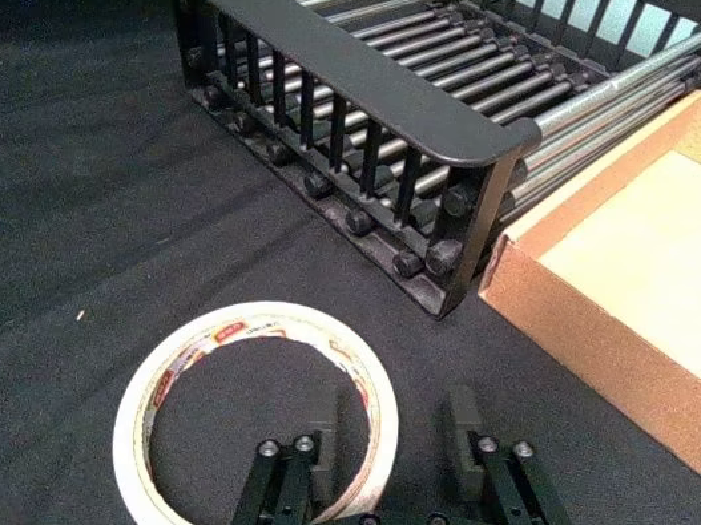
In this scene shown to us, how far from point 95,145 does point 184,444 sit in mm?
182

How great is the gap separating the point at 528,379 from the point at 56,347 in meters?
0.181

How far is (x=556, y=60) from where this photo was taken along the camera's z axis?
36.4 cm

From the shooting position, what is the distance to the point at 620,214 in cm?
27.3

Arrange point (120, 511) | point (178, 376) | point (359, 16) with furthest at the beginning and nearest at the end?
point (359, 16) > point (178, 376) > point (120, 511)

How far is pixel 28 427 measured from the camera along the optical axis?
0.180 metres

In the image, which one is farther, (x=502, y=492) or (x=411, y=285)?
(x=411, y=285)

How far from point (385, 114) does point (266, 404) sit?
10.9 centimetres

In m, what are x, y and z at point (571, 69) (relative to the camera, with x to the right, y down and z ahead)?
(0.157, -0.137, 0.360)

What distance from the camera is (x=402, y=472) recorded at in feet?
0.580

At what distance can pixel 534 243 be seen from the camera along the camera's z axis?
0.738ft

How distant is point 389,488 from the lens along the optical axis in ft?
0.569

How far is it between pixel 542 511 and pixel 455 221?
9.6 centimetres

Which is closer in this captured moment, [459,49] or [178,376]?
[178,376]

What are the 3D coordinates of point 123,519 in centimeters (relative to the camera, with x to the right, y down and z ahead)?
(-6.9, 7.8, 16.3)

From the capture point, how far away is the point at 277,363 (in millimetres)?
202

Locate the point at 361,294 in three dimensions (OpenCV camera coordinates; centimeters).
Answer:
(0.5, 1.4, 22.8)

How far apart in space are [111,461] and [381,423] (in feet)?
0.290

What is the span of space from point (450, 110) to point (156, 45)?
278 millimetres

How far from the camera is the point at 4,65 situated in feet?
1.090

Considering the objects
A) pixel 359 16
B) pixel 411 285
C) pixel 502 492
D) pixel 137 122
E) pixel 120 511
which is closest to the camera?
pixel 502 492

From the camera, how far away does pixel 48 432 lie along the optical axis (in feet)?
0.588

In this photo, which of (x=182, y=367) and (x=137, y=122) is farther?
(x=137, y=122)
